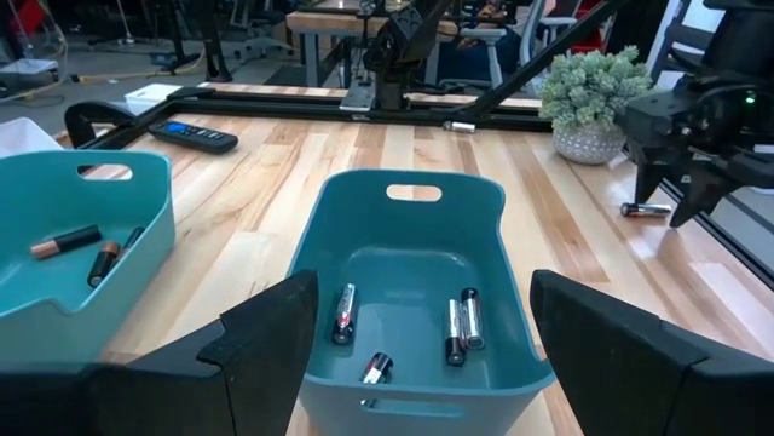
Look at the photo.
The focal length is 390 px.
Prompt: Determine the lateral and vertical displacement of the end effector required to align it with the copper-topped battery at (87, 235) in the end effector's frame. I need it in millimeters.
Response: Left 286 millimeters / down 76 millimeters

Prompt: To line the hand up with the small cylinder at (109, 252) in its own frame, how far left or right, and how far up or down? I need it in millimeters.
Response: Left 248 millimeters / down 80 millimeters

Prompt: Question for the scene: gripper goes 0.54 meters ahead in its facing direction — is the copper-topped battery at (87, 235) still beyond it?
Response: Nope

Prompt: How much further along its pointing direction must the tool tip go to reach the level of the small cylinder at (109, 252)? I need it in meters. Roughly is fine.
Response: 0.20 meters

